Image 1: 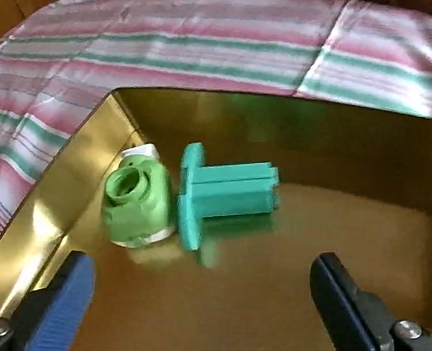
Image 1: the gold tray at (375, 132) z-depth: 21.0 cm
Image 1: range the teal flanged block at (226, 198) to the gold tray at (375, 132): 10.5 cm
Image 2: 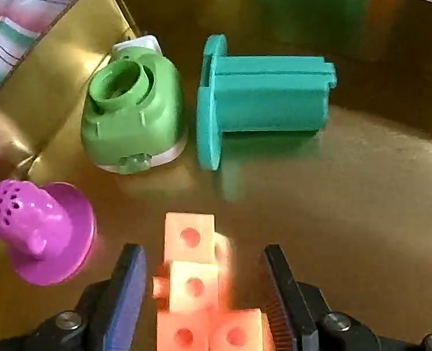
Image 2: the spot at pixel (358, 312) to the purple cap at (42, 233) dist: 14.2 cm
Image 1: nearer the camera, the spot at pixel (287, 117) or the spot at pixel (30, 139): the spot at pixel (287, 117)
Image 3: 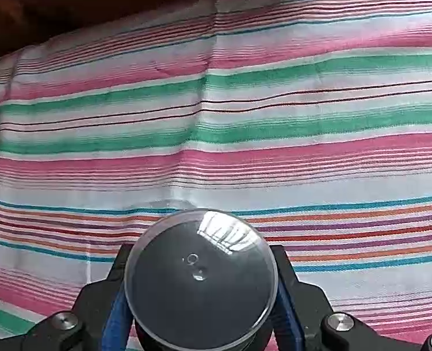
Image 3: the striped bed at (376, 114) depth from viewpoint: 18.7 cm
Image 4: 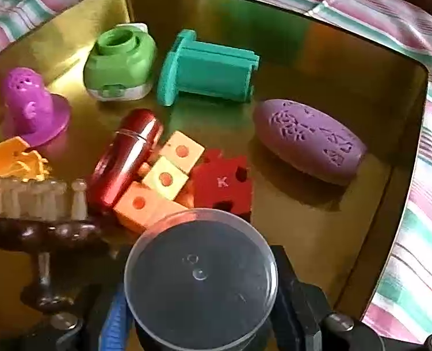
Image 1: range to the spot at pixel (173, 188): 26.7 cm
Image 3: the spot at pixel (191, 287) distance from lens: 9.3 cm
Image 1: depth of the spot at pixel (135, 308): 21.8 cm
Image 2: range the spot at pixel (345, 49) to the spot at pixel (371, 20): 2.7 cm
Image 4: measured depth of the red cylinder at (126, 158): 19.2 cm
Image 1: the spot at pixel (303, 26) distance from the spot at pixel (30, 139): 33.3 cm
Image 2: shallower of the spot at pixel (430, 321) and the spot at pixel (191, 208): the spot at pixel (430, 321)
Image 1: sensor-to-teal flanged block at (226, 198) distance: 21.7 cm
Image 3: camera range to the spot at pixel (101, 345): 7.3 cm
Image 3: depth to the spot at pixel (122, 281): 9.7 cm
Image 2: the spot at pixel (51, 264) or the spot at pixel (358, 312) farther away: the spot at pixel (51, 264)
